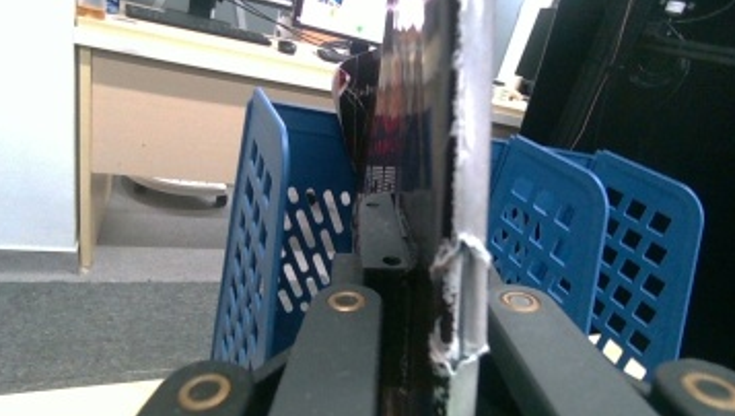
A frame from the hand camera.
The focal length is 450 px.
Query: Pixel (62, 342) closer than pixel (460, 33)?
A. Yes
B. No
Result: B
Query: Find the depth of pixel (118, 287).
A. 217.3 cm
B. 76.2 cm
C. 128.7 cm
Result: C
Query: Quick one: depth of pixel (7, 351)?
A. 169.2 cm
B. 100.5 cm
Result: B
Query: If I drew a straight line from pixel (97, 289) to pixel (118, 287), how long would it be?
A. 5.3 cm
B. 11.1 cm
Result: A
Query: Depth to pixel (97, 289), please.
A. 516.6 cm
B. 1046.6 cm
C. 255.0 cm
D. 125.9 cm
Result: D
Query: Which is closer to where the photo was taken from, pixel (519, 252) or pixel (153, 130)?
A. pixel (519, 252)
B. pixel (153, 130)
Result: A
